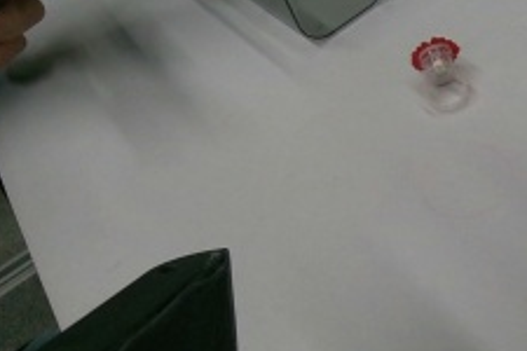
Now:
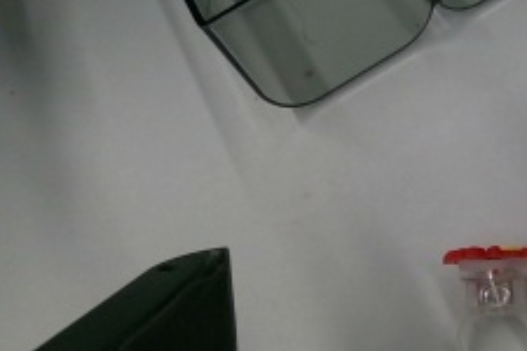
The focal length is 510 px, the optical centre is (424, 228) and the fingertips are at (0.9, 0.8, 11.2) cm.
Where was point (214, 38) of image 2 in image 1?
out of view
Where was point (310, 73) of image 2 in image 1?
[320, 20]
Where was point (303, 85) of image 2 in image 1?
[318, 26]
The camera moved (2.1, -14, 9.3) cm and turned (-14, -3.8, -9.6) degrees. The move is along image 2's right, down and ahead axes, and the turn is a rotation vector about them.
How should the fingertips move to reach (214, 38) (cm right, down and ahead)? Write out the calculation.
Same point in image 1: out of view, so can't triangulate
Depth by eye: about 12.5 cm
Right of the camera = (x - centre x) * depth / focal length = (214 - 424) * 12.5 / 510 = -5.1 cm
Down from the camera = (y - centre y) * depth / focal length = (38 - 228) * 12.5 / 510 = -4.7 cm
From the fingertips = (right, down, depth) - fingertips = (-5.1, -4.7, 12.5) - (0.9, 0.8, 11.2) = (-6.0, -5.5, 1.3) cm
Between the fingers? no
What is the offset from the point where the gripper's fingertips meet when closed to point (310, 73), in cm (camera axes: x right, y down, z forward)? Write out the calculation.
Same point in image 1: (320, 20)
Lens distortion: small
Without the rotation = (320, 20) rotated by (14, 3.8, 9.6) degrees = (394, -156)
Parallax in y = -156 - 73 = -229 px
Pixels from centre = -156 - 228 = -384 px
Depth = (focal length * move down - pixels from centre * move ahead) / parallax = (510 * (-14) - (-384) * 9.3) / (-229) = (-7140 - (-3571.2)) / (-229) = -3568.8 / (-229) = 15.6 cm
Right of the camera = (x - centre x) * depth / focal length = (310 - 424) * 15.6 / 510 = -3.5 cm
Down from the camera = (y - centre y) * depth / focal length = (73 - 228) * 15.6 / 510 = -4.7 cm
From the fingertips = (right, down, depth) - fingertips = (-3.5, -4.7, 15.6) - (0.9, 0.8, 11.2) = (-4.4, -5.5, 4.4) cm
Between the fingers? no
